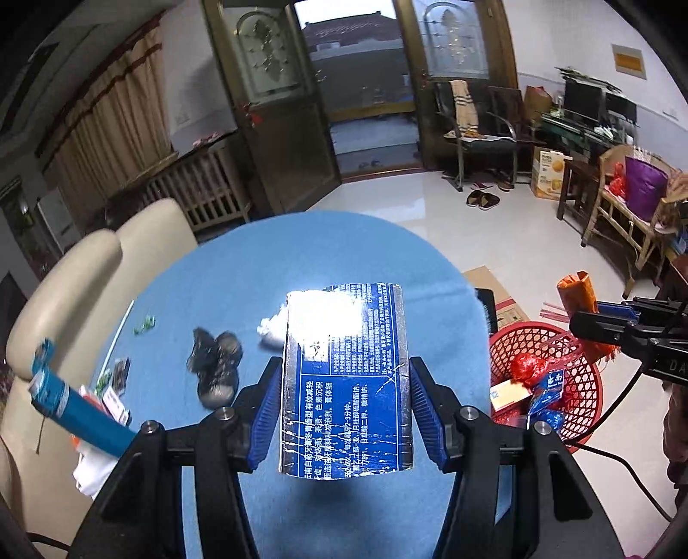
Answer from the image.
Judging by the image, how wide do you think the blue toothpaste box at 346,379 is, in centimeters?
Roughly 5.3cm.

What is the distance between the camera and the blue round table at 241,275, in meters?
I'd say 0.565m.

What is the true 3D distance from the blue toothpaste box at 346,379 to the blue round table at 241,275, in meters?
0.521m

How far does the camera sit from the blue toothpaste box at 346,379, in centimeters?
Somewhere near 10.5cm.

